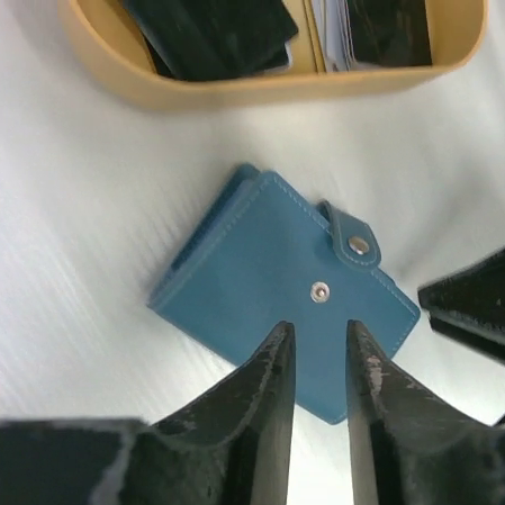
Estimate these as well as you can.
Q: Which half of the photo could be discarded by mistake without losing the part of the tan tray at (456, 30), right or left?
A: left
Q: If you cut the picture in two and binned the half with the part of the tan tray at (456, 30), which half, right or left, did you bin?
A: right
